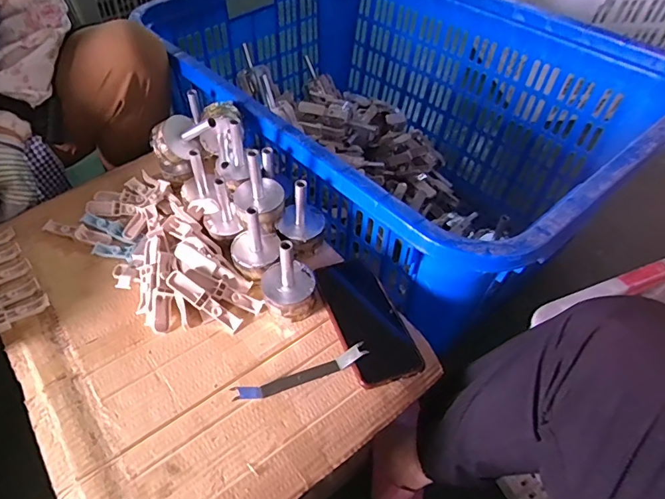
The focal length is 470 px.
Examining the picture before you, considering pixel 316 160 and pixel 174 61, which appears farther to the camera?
pixel 174 61

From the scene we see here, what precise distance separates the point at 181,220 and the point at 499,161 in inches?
30.43

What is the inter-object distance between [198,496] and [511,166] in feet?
3.054

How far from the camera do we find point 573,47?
863 millimetres

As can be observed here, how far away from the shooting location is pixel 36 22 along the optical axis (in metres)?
0.654

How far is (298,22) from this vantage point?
1.135 meters

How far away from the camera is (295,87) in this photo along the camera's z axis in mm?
1227

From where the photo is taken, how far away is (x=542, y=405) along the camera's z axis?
43.4 centimetres

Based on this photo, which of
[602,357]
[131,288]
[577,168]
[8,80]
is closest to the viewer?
[602,357]

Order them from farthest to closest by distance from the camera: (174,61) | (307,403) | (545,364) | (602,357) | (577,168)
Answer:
1. (577,168)
2. (174,61)
3. (307,403)
4. (545,364)
5. (602,357)

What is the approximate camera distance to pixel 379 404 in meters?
0.509

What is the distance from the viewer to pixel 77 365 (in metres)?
0.502

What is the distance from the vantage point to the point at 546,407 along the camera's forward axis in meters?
0.430

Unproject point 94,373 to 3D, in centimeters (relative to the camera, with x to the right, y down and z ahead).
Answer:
(-26.6, 13.8, 49.7)

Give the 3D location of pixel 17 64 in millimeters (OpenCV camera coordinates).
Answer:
(-455, -267, 632)

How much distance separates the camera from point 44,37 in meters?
0.657

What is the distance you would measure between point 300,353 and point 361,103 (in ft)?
2.430

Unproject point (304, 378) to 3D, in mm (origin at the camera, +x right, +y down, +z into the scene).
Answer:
(-33, 141, 513)

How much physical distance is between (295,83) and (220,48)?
255 mm

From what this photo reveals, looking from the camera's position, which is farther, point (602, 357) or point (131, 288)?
point (131, 288)

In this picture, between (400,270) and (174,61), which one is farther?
(174,61)

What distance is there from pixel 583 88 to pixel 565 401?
68.1 cm

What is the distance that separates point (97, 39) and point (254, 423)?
602 millimetres
